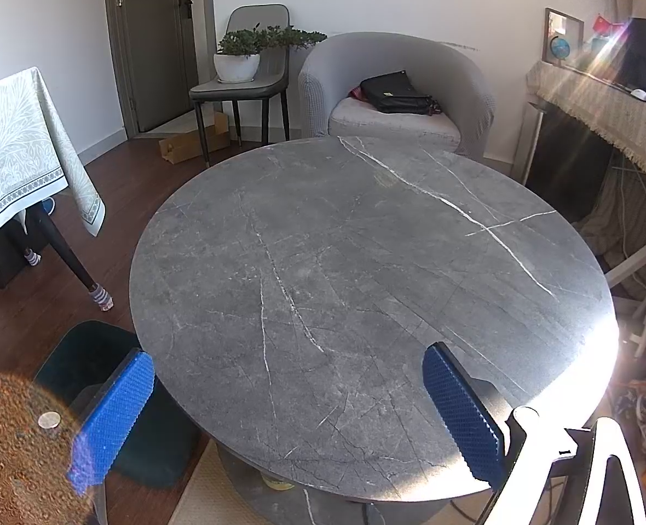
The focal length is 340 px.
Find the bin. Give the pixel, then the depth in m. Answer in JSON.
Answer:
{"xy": [85, 347], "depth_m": 0.494}

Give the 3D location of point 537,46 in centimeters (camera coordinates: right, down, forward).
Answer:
(111.9, -104.5, 116.4)

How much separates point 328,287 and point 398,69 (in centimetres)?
148.1

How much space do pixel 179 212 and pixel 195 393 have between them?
0.689ft

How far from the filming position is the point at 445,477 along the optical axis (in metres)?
0.14

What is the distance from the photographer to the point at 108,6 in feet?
4.67

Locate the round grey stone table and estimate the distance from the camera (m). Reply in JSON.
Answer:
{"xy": [370, 292], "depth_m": 0.246}

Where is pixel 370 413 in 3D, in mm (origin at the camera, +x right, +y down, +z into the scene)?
(28, 84, 173)

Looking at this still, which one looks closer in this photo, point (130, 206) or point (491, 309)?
point (491, 309)

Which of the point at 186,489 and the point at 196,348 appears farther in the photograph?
the point at 186,489

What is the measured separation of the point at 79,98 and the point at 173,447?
2147 millimetres

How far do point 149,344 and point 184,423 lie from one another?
1.743 feet

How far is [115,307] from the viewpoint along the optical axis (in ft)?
2.86

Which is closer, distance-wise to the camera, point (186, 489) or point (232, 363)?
point (232, 363)

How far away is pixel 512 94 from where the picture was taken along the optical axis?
4.487 ft

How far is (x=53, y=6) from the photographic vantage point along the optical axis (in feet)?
3.41

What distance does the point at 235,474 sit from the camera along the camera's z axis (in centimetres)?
45.2

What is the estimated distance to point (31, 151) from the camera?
0.46 meters

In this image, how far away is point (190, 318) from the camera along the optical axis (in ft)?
0.72
